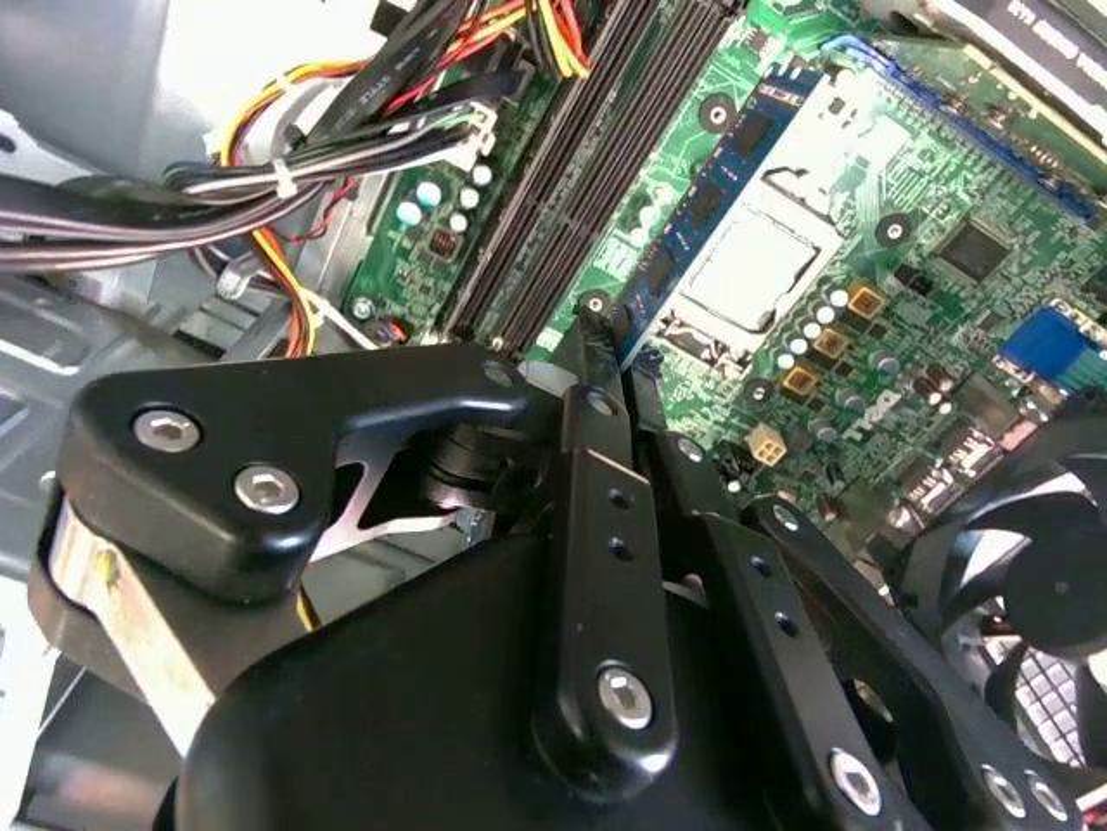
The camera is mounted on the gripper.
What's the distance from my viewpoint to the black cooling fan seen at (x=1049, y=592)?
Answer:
7.6 inches
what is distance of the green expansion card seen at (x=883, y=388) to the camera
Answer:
10.5 inches
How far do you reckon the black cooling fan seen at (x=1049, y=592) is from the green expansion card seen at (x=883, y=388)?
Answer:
3.8 inches
